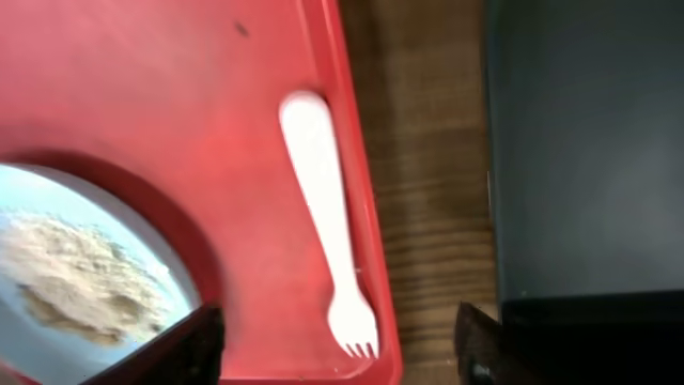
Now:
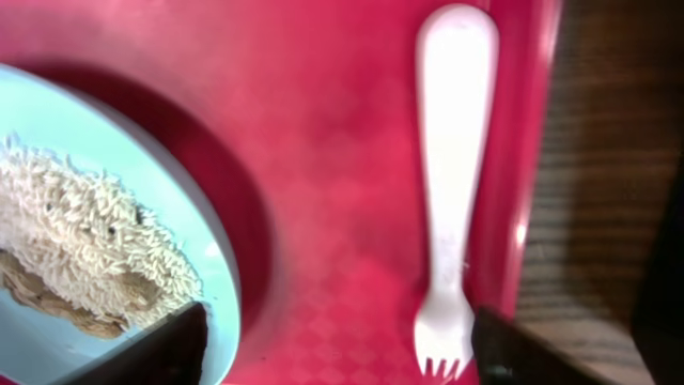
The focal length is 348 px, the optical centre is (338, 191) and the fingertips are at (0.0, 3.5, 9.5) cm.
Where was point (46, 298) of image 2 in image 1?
[61, 320]
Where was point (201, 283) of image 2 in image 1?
[171, 299]
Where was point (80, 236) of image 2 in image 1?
[75, 272]
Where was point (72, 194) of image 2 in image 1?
[64, 241]
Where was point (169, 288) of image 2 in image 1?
[148, 304]
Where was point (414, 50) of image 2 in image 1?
[280, 126]
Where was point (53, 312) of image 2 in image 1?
[67, 330]
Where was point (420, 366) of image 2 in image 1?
[343, 349]
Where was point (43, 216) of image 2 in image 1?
[46, 259]
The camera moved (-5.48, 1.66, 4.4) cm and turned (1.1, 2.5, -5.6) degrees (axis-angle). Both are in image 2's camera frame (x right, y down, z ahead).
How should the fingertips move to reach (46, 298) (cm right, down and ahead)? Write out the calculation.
Match in image 1: (61, 320)
Lens distortion: small, but there's too little parallax to triangulate reliably
Depth by eye ≈ 17.0 cm
Right of the camera ≈ -14.5 cm
Down from the camera ≈ 5.3 cm
From the fingertips = (right, down, depth) - fingertips = (-14.5, 5.3, 17.0) - (0.0, 3.5, 9.5) = (-14.5, 1.8, 7.5) cm
Between the fingers? no
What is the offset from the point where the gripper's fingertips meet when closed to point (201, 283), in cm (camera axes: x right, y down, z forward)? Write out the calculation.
Match in image 1: (171, 299)
Lens distortion: small
Corrected for the turn = (171, 299) rotated by (-1.1, -2.5, 5.6) degrees = (140, 291)
Parallax in x = 140 - 201 = -61 px
Pixels from centre = 140 - 338 = -198 px
Depth = (focal length × move right - pixels from centre × move ahead) / parallax = (348 × (-5.48) - (-198) × 4.4) / (-61) = (-1907.04 - (-871.2)) / (-61) = -1035.84 / (-61) = 17.0 cm
Right of the camera ≈ -6.8 cm
Down from the camera ≈ 4.6 cm
From the fingertips = (right, down, depth) - fingertips = (-6.8, 4.6, 17.0) - (0.0, 3.5, 9.5) = (-6.8, 1.1, 7.5) cm
Between the fingers? no
